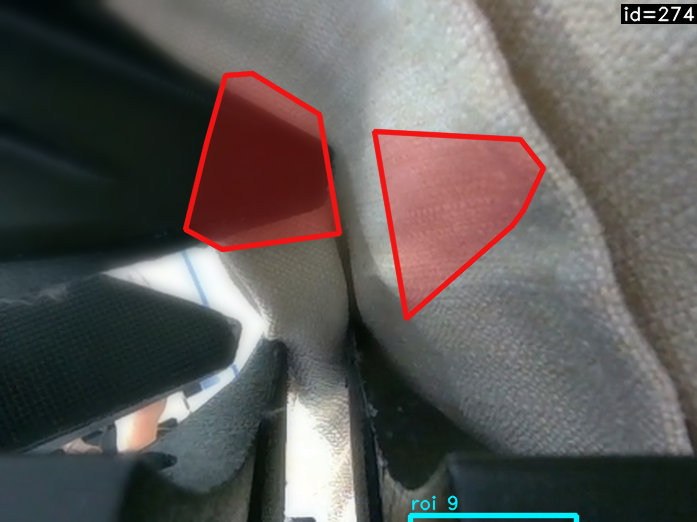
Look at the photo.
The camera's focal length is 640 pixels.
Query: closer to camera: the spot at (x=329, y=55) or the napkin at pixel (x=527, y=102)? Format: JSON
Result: {"result": "napkin at pixel (x=527, y=102)"}
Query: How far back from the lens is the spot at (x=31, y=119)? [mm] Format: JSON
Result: {"result_mm": 78}
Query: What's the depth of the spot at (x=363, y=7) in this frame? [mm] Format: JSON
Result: {"result_mm": 83}
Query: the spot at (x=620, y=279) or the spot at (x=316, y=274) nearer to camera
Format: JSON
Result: {"result": "spot at (x=620, y=279)"}
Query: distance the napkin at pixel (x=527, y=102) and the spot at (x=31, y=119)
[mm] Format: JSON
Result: {"result_mm": 61}
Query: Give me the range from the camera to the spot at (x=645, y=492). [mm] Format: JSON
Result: {"result_mm": 34}
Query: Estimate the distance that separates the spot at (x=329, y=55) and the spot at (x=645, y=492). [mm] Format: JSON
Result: {"result_mm": 75}
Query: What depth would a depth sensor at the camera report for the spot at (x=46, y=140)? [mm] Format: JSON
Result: {"result_mm": 79}
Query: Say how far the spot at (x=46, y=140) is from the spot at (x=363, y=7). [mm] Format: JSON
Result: {"result_mm": 44}
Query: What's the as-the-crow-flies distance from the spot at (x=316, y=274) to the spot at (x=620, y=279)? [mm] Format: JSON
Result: {"result_mm": 65}
